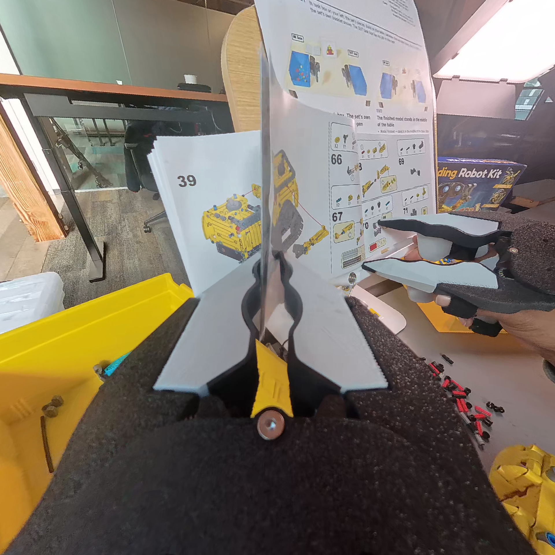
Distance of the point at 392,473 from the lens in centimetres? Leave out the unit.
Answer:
4.5
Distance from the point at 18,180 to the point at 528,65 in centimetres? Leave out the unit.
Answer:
256.7
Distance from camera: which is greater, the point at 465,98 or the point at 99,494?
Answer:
point at 465,98
